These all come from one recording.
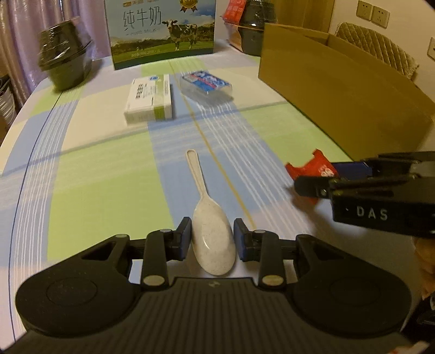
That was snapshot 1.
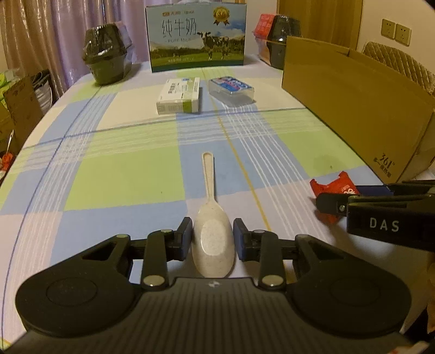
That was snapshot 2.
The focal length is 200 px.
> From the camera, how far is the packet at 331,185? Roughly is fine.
7 inches
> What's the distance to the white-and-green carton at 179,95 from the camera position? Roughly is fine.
13 inches
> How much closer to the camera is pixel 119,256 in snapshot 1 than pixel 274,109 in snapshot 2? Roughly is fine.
11 inches
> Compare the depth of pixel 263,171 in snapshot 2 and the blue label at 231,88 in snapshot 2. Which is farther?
the blue label at 231,88 in snapshot 2
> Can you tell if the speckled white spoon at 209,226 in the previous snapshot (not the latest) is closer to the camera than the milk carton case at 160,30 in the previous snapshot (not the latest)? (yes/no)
yes
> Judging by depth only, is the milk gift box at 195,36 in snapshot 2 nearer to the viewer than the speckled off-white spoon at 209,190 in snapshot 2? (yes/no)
no
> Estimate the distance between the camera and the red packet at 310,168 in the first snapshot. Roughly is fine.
7 inches
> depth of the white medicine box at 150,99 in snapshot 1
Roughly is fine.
11 inches
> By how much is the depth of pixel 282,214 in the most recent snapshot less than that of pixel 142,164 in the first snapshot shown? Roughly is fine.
2 inches
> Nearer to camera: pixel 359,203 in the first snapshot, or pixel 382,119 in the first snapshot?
pixel 359,203 in the first snapshot
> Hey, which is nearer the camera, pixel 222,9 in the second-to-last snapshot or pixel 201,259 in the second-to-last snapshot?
pixel 201,259 in the second-to-last snapshot
